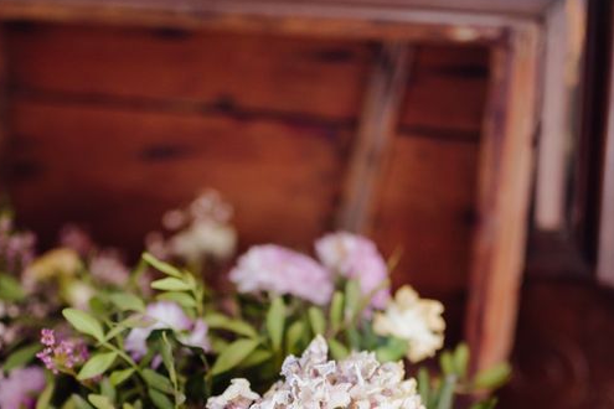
the white flower at pixel (413, 324) grasp width (m) = 0.039
the green leaf at pixel (275, 322) grasp width (m) = 0.010
the pink flower at pixel (282, 274) long side (m) = 0.059
the open wooden box at pixel (263, 120) to the white flower at pixel (413, 324) straight line (m) = 0.324
the open wooden box at pixel (263, 120) range from camera (m) = 1.090
distance camera to the green leaf at pixel (275, 322) (m) = 0.796
